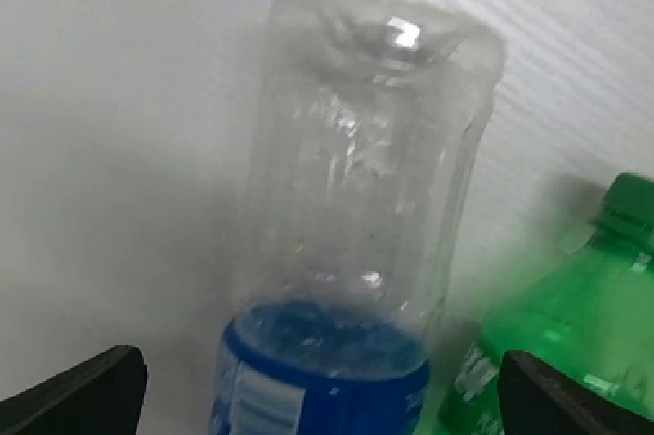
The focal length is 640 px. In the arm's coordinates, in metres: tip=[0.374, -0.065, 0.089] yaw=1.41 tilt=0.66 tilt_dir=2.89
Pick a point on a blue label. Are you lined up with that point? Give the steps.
Blue label: at (329, 385)
Where the gripper would land if lowered vertically: (314, 320)
Offset right in the image ≈ 0.004 m
Offset up in the image ≈ -0.012 m
Image right, in the arm's axes = (cos(yaw), sin(yaw)) = (cos(1.41), sin(1.41)) = (0.160, 0.987)
Image up, in the arm's axes = (-sin(yaw), cos(yaw)) = (-0.987, 0.160)
Move = offset right × image right + offset up × image up = 0.004 × (0.160, 0.987) + (-0.012) × (-0.987, 0.160) = (0.012, 0.002) m
New position = tip + move = (0.374, -0.065) + (0.012, 0.002) = (0.386, -0.063) m
Length of the move = √(0.012² + 0.002²) = 0.012 m
Lined up (within 0.02 m)? 0.012 < 0.02, so yes
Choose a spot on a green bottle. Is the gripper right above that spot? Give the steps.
Green bottle: at (582, 321)
Where the gripper would land if lowered vertically: (314, 320)
Offset right in the image ≈ 0.076 m
Offset up in the image ≈ 0.001 m
Image right, in the arm's axes = (cos(yaw), sin(yaw)) = (cos(1.41), sin(1.41)) = (0.160, 0.987)
Image up, in the arm's axes = (-sin(yaw), cos(yaw)) = (-0.987, 0.160)
Move = offset right × image right + offset up × image up = 0.076 × (0.160, 0.987) + 0.001 × (-0.987, 0.160) = (0.011, 0.075) m
New position = tip + move = (0.374, -0.065) + (0.011, 0.075) = (0.385, 0.010) m
Length of the move = √(0.011² + 0.075²) = 0.076 m
Lined up (within 0.02 m)? 0.076 ≥ 0.02, so no
